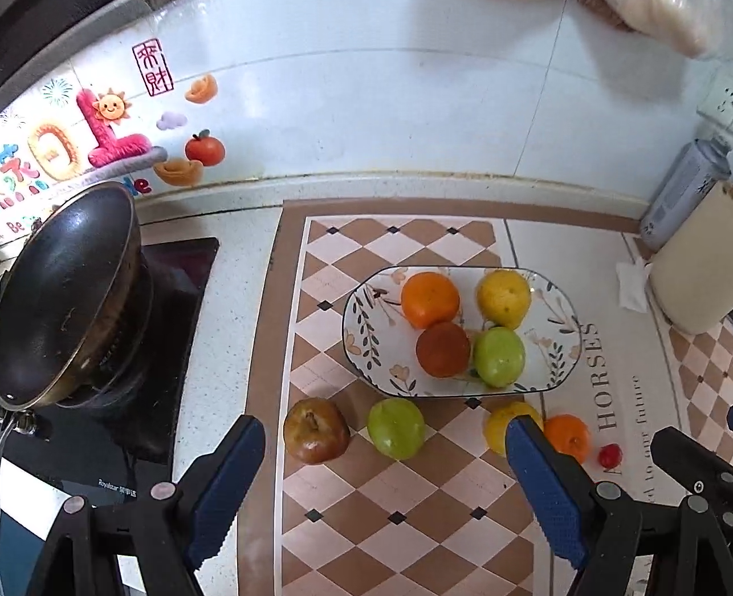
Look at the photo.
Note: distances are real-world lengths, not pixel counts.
The distance from the spot at (334, 417) to the spot at (575, 239) is 0.44 m.
In camera coordinates, the spot at (453, 517) has a depth of 0.29 m.
Comparing the spot at (343, 544) and the spot at (655, 150), the more distant object is the spot at (655, 150).
The estimated depth of the spot at (573, 494) from the camera is 0.07 m.
As far as I can tell, the spot at (575, 239) is 0.47 m from the camera.
The picture puts the spot at (334, 417) at a depth of 0.31 m.
